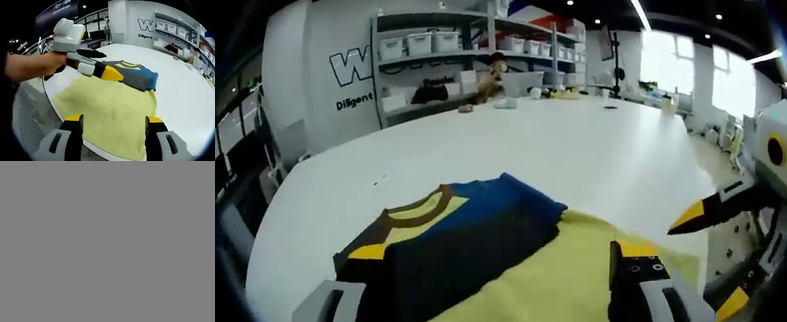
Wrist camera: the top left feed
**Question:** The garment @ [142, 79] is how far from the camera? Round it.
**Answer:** about 0.29m

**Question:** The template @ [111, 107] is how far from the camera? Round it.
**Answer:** about 0.20m

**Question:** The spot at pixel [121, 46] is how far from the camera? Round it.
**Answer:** about 0.87m

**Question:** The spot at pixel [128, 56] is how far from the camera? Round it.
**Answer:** about 0.54m

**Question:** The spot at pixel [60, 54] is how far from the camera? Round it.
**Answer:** about 0.11m

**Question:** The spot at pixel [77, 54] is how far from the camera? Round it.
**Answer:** about 0.13m

